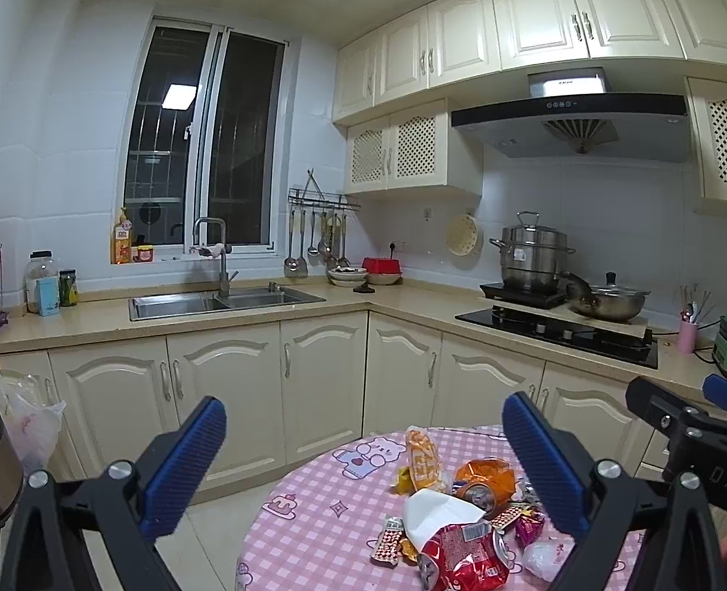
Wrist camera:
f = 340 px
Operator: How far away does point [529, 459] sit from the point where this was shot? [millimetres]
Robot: 89
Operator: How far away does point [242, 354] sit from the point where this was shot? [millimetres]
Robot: 1147
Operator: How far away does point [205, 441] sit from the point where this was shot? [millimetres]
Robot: 95
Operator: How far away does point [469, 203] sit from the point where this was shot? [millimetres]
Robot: 1698
